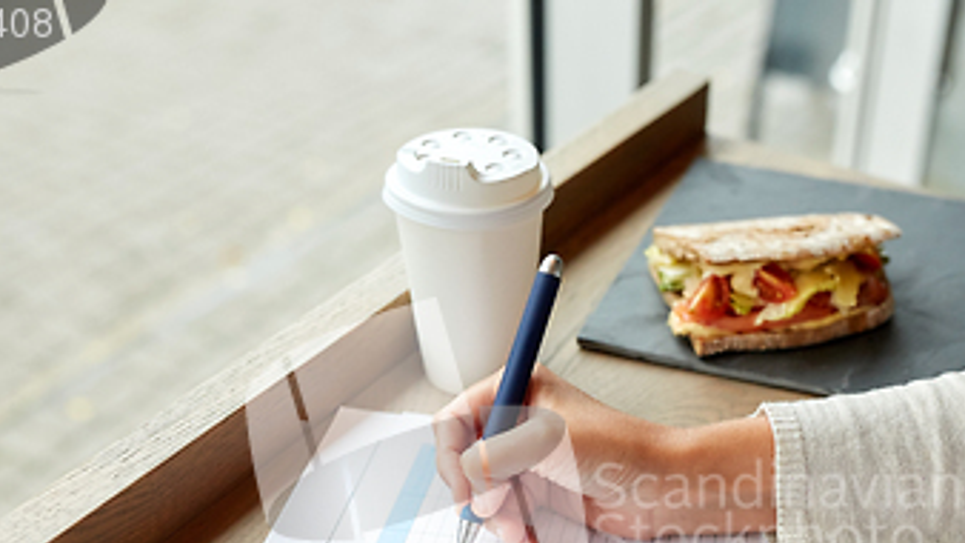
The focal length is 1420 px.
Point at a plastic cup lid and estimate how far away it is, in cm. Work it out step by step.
Location: (466, 178)
Edges: (386, 181), (546, 178)
Span in pixels = √((546 - 386)² + (181 - 178)²) = 160 px
Real span ≈ 7.2 cm
Depth = focal length · real span / span in pixels = 1420 · 7.2 / 160 = 63.9 cm
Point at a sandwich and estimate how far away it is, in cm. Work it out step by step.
Location: (772, 281)
Edges: (660, 287), (883, 272)
Span in pixels = √((883 - 660)² + (287 - 272)²) = 224 px
Real span ≈ 12.0 cm
Depth = focal length · real span / span in pixels = 1420 · 12.0 / 224 = 76.1 cm
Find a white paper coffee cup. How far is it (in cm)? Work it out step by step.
Location: (466, 244)
Edges: (461, 390), (472, 130)
Span in pixels = √((472 - 461)² + (390 - 130)²) = 260 px
Real span ≈ 11.9 cm
Depth = focal length · real span / span in pixels = 1420 · 11.9 / 260 = 65.0 cm
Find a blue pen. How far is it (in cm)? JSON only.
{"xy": [515, 375], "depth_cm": 62.0}
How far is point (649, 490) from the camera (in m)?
0.638
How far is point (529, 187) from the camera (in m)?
0.645
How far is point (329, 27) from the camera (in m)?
1.030
